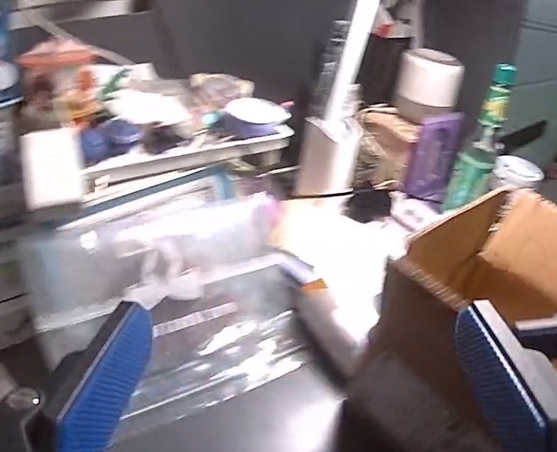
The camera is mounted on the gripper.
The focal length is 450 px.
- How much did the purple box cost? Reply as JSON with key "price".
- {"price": "can't tell from the photo"}
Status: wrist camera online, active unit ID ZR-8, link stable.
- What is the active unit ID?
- The active unit ID is ZR-8.
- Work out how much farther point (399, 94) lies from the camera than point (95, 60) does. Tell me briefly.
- Roughly 18.5 centimetres.
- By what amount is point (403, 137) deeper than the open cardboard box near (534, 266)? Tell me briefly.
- Point (403, 137) is 25.9 centimetres farther back.
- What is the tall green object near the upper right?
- It is a green bottle with a green cap.
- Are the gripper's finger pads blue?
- Yes, they're blue.
